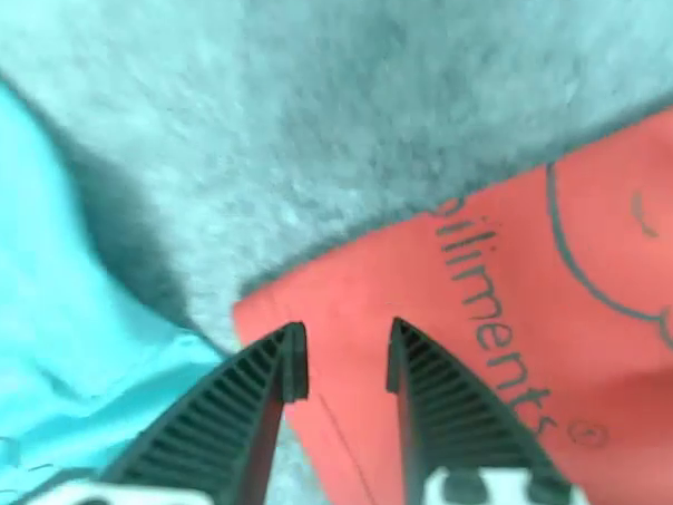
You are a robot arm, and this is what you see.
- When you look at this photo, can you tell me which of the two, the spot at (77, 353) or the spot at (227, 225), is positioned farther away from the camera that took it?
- Given the spot at (77, 353) and the spot at (227, 225), the farther one from the lens is the spot at (227, 225).
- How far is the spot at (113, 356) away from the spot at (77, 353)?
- The distance from the spot at (113, 356) to the spot at (77, 353) is 0.4 in.
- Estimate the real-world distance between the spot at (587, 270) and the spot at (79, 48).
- The vector from the spot at (587, 270) to the spot at (79, 48) has a length of 7.4 in.
